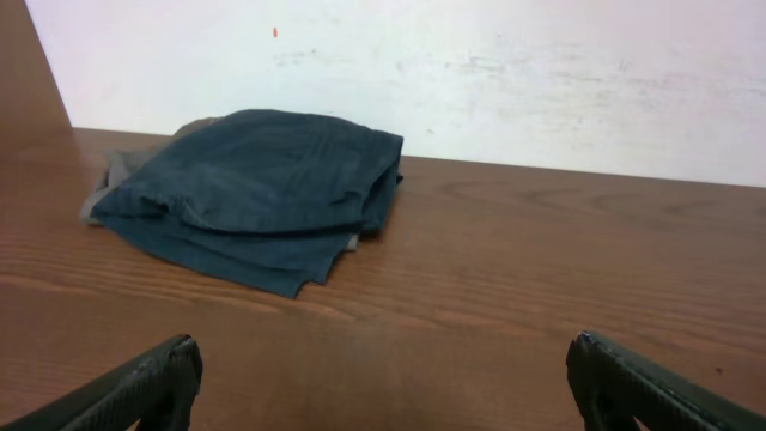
fingertips to the fabric at (251, 201), forward component along the approach axis only? Roughly is fine. -> 11 in.
How far is the fabric at (251, 201) displaced sideways from the gripper fingers? Roughly is fine. -> Left by 5 in.
